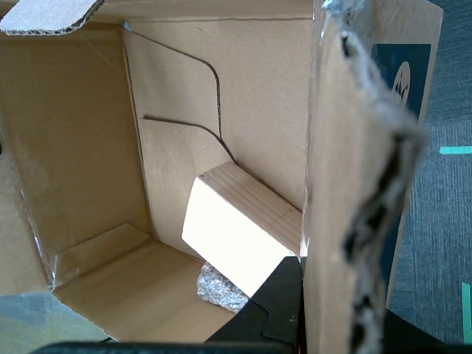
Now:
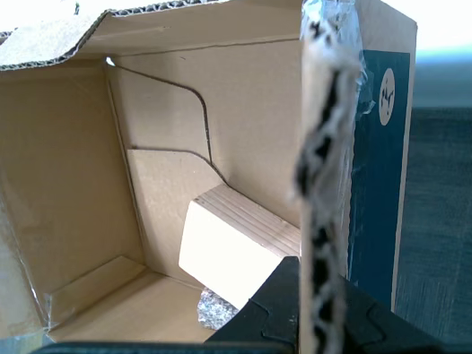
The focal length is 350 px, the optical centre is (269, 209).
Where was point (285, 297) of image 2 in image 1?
on the gripper
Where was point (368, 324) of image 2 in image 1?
on the gripper
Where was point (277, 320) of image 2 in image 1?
on the gripper
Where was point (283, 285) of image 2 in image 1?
on the gripper
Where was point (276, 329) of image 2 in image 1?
on the gripper
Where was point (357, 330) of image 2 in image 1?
on the gripper
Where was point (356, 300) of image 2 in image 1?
on the gripper
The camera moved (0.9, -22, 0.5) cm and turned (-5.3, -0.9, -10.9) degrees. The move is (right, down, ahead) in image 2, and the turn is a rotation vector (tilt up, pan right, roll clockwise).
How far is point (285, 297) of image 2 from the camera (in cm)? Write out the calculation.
In image 1: it moves with the camera, so can't triangulate
Depth by eye ≈ 7.5 cm
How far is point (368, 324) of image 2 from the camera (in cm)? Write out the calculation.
In image 1: it moves with the camera, so can't triangulate
Depth by eye ≈ 6.4 cm
